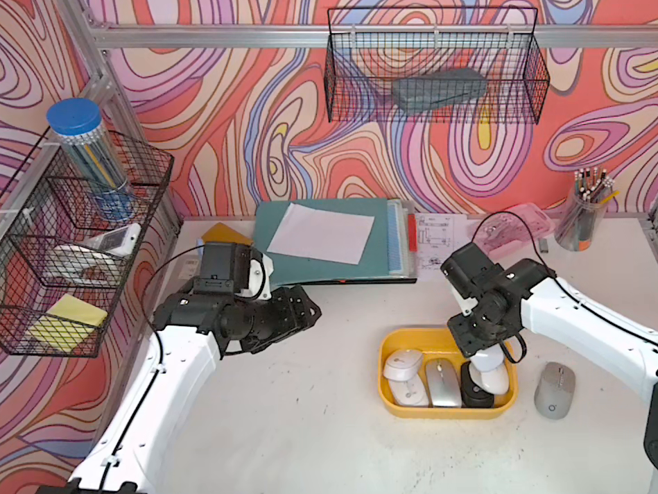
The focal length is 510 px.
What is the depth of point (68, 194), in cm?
75.1
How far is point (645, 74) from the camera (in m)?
1.000
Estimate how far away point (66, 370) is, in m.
0.867
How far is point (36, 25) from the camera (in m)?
0.792
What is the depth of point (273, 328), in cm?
71.4
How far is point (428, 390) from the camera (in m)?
0.918
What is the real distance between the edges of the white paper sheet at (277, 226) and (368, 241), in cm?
21.0
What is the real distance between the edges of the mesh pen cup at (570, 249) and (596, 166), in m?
0.193
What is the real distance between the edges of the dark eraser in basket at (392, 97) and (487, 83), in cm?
17.0
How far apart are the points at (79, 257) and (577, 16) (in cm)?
91.1
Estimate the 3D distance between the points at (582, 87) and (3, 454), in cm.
116.8
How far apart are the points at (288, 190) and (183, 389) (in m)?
0.764
